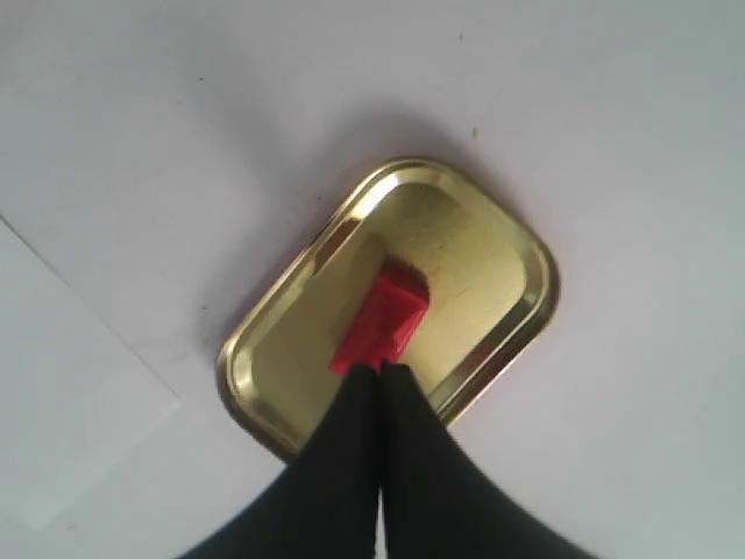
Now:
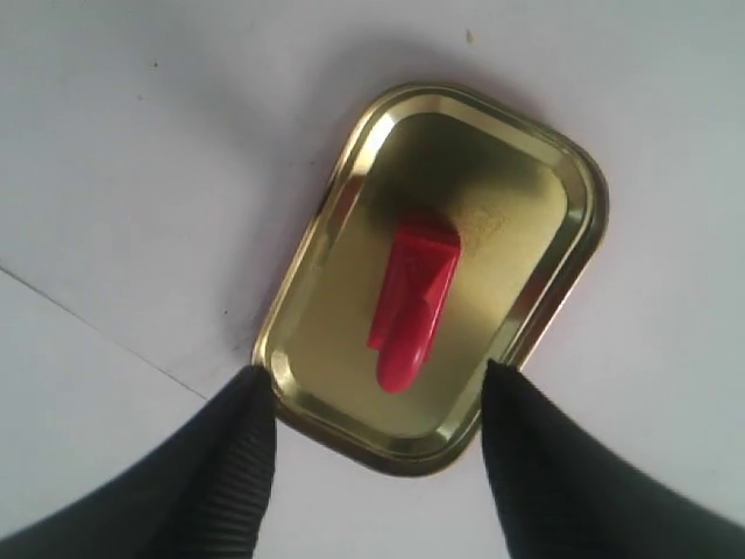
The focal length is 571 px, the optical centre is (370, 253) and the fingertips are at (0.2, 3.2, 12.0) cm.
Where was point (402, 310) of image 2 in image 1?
[370, 343]
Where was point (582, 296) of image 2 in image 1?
[520, 369]
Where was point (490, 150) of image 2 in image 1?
[472, 229]
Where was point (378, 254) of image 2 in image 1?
[356, 290]
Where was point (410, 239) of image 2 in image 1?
[387, 284]
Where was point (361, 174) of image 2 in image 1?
[357, 219]
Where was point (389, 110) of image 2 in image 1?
[395, 172]
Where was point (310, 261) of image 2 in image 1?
[293, 281]
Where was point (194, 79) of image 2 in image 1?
[232, 101]
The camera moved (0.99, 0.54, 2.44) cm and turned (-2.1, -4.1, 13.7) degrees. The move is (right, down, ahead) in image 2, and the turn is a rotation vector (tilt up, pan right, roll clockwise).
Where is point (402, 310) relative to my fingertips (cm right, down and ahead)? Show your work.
In image 1: (370, 343)
Lens distortion: small
With the camera's turn undone = (370, 343) rotated by (2.1, 4.1, -13.7) degrees = (429, 315)
Shift in x = 429 - 402 = 27 px
Pixels from centre = 429 - 370 = 59 px
Depth = (focal length * move right - pixels from centre * move ahead) / shift = (571 * 0.99 - 59 * 2.44) / 27 = (565.29 - 143.96) / 27 = 421.33 / 27 = 15.6 cm
Right of the camera = (x - centre x) * depth / focal length = (402 - 370) * 15.6 / 571 = 0.9 cm
Down from the camera = (y - centre y) * depth / focal length = (310 - 253) * 15.6 / 571 = 1.6 cm
Offset = (right, down, depth) - fingertips = (0.9, 1.6, 15.6) - (0.2, 3.2, 12.0) = (0.7, -1.6, 3.6) cm
If I closed now, would that point be between the fingertips? no
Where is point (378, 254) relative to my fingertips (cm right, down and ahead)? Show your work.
In image 1: (356, 290)
Lens distortion: small
With the camera's turn undone = (356, 290) rotated by (2.1, 4.1, -13.7) degrees = (403, 267)
Shift in x = 403 - 378 = 25 px
Pixels from centre = 403 - 370 = 33 px
Depth = (focal length * move right - pixels from centre * move ahead) / shift = (571 * 0.99 - 33 * 2.44) / 25 = (565.29 - 80.52) / 25 = 484.77 / 25 = 19.4 cm
Right of the camera = (x - centre x) * depth / focal length = (378 - 370) * 19.4 / 571 = 0.3 cm
Down from the camera = (y - centre y) * depth / focal length = (254 - 253) * 19.4 / 571 = 0.0 cm
Offset = (right, down, depth) - fingertips = (0.3, 0.0, 19.4) - (0.2, 3.2, 12.0) = (0.1, -3.2, 7.4) cm
If I closed now, would that point be between the fingertips? no
